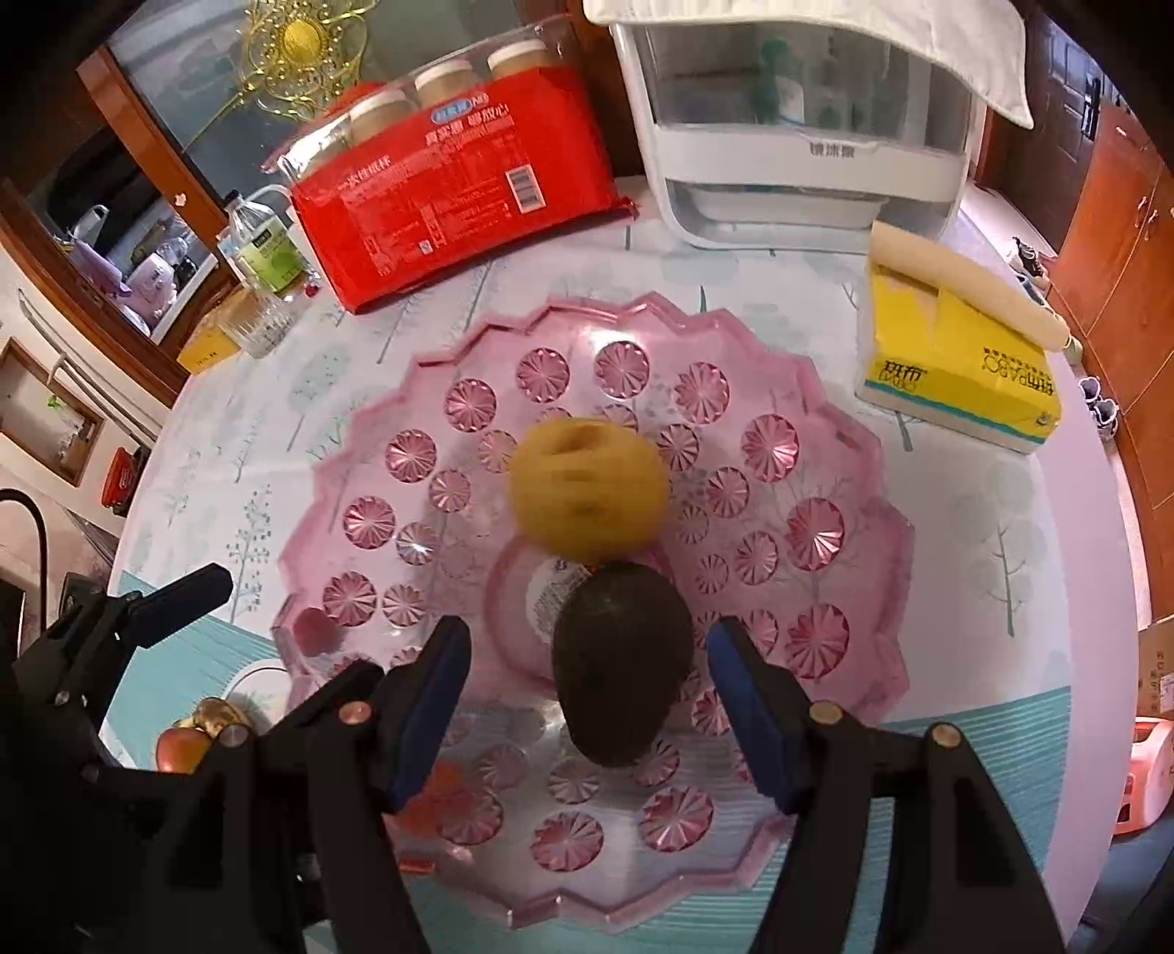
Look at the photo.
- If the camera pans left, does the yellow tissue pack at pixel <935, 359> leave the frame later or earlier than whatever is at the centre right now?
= earlier
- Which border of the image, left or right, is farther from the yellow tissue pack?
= left
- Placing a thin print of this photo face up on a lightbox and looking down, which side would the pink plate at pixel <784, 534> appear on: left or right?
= right
